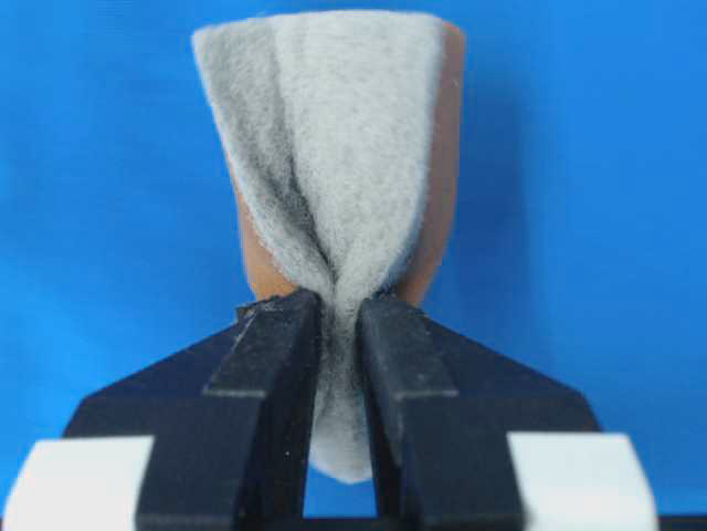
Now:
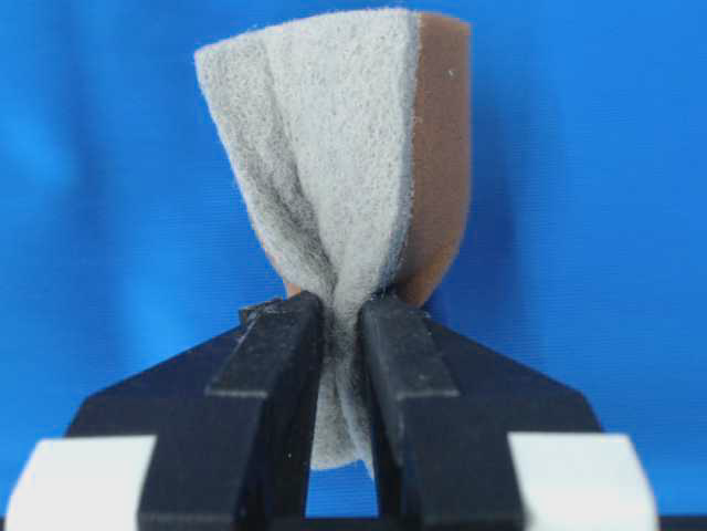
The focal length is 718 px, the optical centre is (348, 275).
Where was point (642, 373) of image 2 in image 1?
hidden
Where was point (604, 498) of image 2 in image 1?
on the gripper
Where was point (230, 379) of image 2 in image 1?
on the gripper
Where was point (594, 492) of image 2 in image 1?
on the gripper
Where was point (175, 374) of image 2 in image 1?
on the gripper
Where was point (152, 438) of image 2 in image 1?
on the gripper
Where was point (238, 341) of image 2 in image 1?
on the gripper
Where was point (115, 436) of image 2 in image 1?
on the gripper
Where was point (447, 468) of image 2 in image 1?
on the gripper
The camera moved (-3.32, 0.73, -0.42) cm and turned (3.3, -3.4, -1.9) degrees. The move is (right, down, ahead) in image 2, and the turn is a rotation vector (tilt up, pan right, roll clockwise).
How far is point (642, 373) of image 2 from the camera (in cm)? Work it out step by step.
In image 1: hidden, so can't triangulate
Depth ~ 17.7 cm
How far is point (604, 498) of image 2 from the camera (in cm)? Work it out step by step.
In image 1: it moves with the camera, so can't triangulate
Depth ~ 7.0 cm
